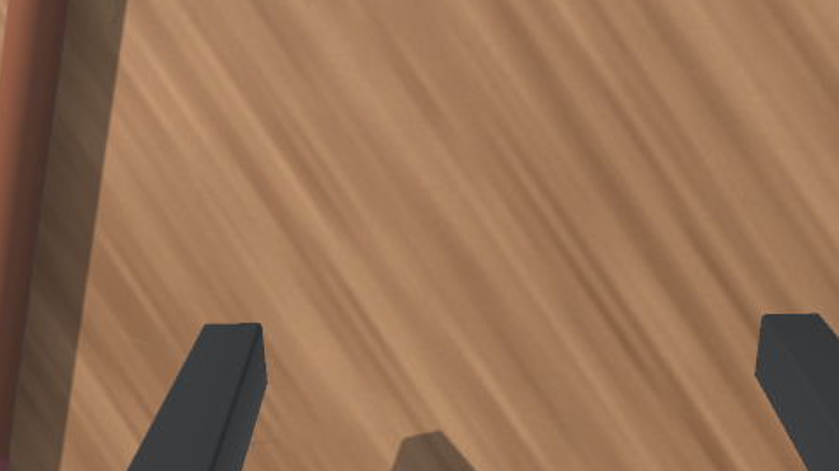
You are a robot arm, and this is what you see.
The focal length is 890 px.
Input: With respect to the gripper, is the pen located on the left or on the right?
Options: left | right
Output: left
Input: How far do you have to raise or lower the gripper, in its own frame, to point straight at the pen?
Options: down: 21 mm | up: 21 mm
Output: up: 21 mm
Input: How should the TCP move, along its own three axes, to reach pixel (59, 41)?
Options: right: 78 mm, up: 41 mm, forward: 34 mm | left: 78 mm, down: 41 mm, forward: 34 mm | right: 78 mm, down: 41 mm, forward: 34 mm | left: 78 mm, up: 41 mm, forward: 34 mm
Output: left: 78 mm, up: 41 mm, forward: 34 mm
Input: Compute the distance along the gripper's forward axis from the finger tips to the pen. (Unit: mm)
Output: 27 mm
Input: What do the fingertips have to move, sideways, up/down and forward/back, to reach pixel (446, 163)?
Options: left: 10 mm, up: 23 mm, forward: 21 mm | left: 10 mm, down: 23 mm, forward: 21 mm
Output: left: 10 mm, up: 23 mm, forward: 21 mm
